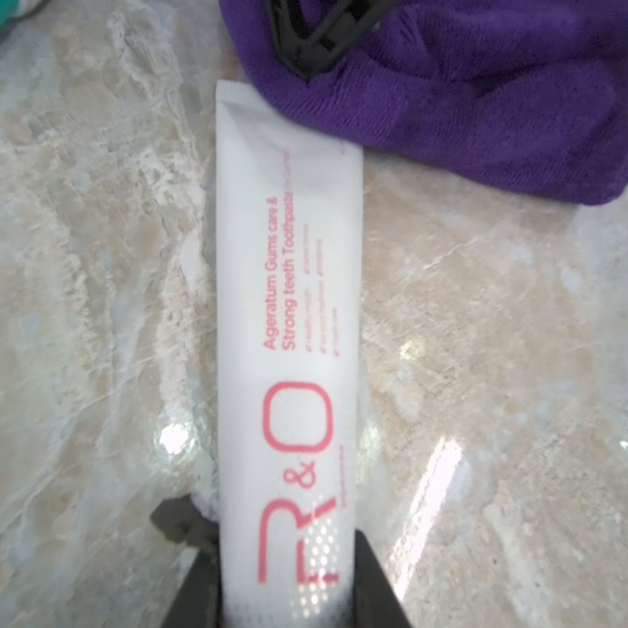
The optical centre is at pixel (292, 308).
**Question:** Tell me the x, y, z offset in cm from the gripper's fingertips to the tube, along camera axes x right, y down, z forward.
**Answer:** [0.0, -4.8, -0.1]

